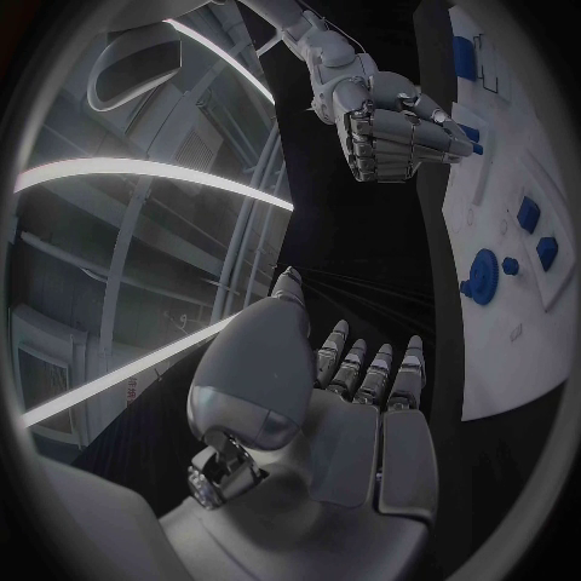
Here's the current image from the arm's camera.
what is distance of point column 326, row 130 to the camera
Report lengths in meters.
approximately 1.153 meters
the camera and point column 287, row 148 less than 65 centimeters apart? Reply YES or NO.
NO
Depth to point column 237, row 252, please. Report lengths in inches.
approximately 101.4 inches
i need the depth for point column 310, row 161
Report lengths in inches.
approximately 56.3 inches
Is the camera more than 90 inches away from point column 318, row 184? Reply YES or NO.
NO
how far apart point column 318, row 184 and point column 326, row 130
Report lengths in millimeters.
approximately 442 millimeters
